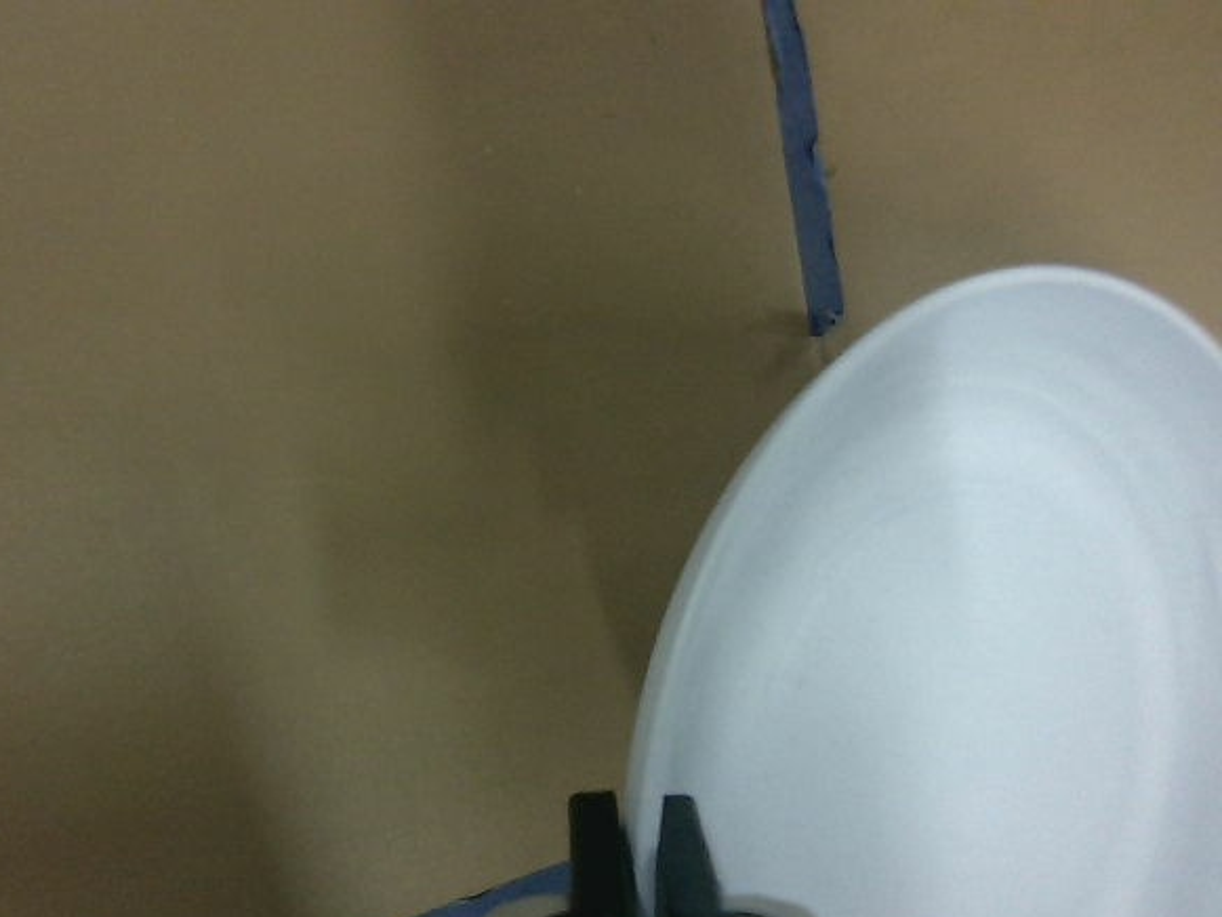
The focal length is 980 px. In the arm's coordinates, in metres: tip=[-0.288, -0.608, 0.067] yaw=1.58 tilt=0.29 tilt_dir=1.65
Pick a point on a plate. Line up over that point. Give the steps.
Plate: at (934, 693)
Going straight down, the gripper lands at: (522, 728)
Offset right in the image ~ 0.067 m
Offset up in the image ~ 0.017 m
Image right, in the arm's axes = (cos(yaw), sin(yaw)) = (cos(1.58), sin(1.58)) = (-0.009, 1.000)
Image up, in the arm's axes = (-sin(yaw), cos(yaw)) = (-1.000, -0.009)
Move = offset right * image right + offset up * image up = 0.067 * (-0.009, 1.000) + 0.017 * (-1.000, -0.009) = (-0.018, 0.067) m
Goal = tip + move = (-0.288, -0.608) + (-0.018, 0.067) = (-0.306, -0.541) m
Length of the move = sqrt((-0.018)**2 + 0.067**2) = 0.069 m
Lined up already (within 0.02 m)? 0.069 >= 0.02, so no
